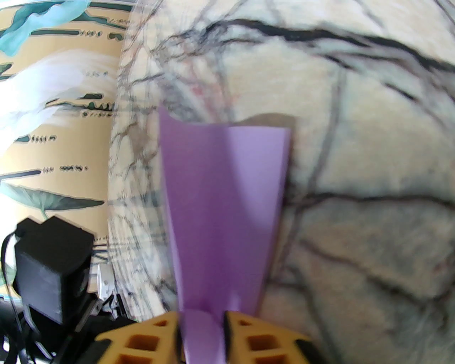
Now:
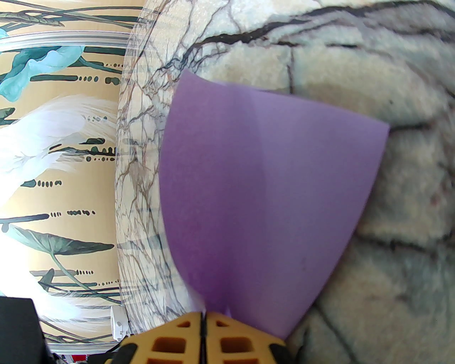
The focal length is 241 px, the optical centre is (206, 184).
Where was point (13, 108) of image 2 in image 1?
[11, 63]
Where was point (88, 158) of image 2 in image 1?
[84, 113]
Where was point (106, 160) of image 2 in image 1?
[103, 116]
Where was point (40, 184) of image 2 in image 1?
[34, 139]
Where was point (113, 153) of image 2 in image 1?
[111, 109]
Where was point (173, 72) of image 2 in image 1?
[190, 45]
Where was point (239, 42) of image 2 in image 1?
[276, 37]
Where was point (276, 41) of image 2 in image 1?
[324, 53]
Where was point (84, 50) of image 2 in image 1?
[89, 5]
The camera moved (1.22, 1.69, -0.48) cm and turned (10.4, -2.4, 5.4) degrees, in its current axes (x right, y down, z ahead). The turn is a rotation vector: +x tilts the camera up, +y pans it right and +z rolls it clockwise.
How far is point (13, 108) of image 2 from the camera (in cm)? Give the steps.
Same point in image 1: (11, 63)
Lens distortion: too large to triangulate
Estimated depth ≈ 44.1 cm
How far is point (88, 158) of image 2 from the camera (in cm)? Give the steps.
Same point in image 1: (84, 113)
Lens distortion: too large to triangulate
Estimated depth ≈ 56.7 cm
